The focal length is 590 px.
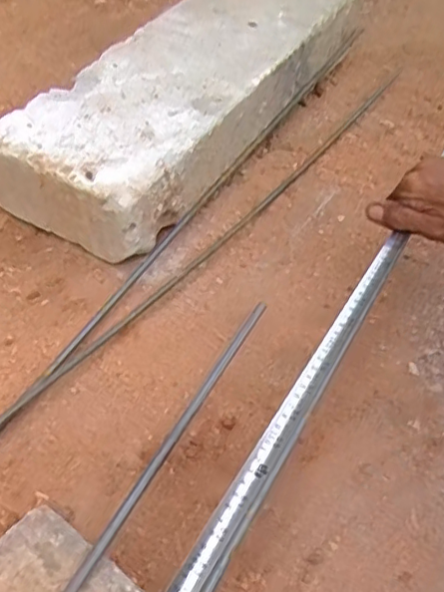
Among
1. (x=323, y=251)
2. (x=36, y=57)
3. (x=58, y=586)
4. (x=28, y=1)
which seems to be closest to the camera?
(x=58, y=586)

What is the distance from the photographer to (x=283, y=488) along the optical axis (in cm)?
49.2

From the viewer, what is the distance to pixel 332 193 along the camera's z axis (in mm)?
750

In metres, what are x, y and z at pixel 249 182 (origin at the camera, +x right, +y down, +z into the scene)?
(0.035, -0.142, 0.750)

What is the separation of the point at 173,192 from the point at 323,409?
0.28 metres

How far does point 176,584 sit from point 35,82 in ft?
2.56

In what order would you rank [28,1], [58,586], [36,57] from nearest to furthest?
[58,586] < [36,57] < [28,1]

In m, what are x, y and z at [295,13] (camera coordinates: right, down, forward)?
(0.103, -0.394, 0.844)

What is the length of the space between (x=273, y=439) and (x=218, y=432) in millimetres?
109

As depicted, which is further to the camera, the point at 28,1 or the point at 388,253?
the point at 28,1

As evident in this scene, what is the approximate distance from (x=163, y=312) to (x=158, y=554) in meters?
0.24

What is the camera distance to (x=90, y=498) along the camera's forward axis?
0.48 metres

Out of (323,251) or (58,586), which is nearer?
(58,586)

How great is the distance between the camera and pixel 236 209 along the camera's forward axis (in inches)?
28.53

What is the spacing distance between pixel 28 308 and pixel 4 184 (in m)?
0.15

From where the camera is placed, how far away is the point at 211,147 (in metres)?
0.67

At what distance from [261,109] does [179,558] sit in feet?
1.75

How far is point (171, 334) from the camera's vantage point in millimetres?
590

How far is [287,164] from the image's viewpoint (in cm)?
78.4

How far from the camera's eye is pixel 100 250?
2.090ft

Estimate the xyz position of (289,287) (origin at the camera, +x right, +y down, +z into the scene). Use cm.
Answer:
(7.5, -0.9, 65.7)

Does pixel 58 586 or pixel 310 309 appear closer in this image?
pixel 58 586

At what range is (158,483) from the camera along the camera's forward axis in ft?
1.61
